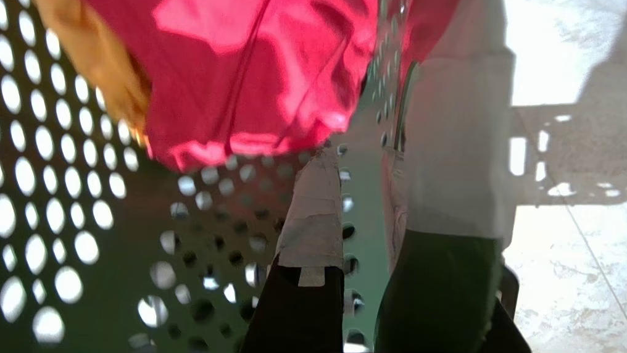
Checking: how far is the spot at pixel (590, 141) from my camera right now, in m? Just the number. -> 0.548
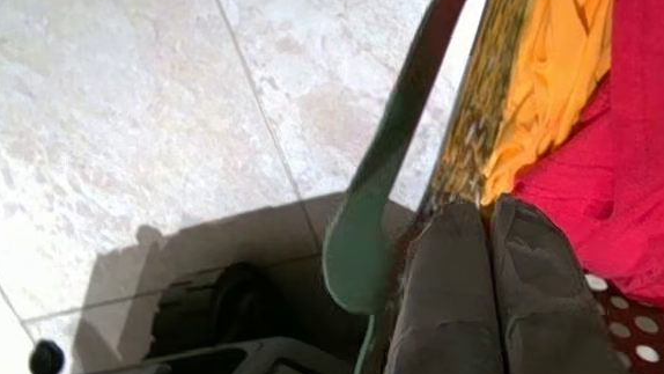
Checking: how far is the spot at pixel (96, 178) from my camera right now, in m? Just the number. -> 0.704
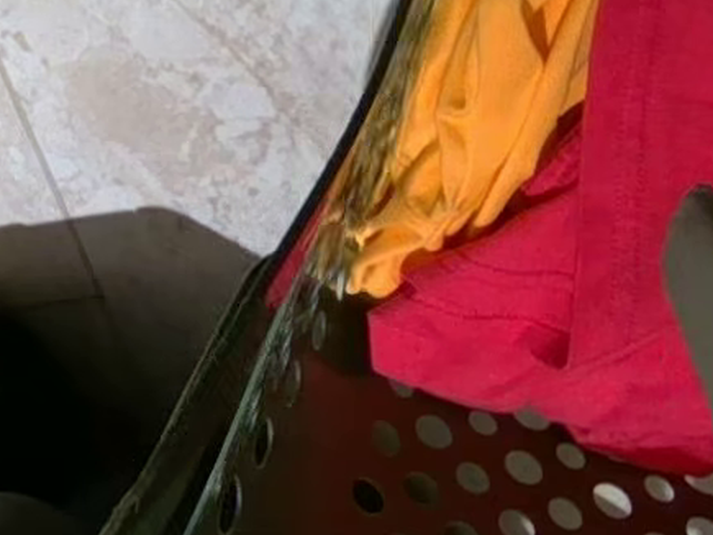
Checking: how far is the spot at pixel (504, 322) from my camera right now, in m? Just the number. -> 0.385
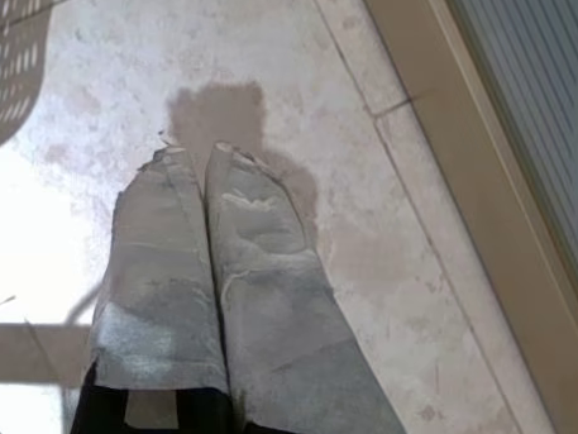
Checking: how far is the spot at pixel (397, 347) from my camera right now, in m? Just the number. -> 0.732
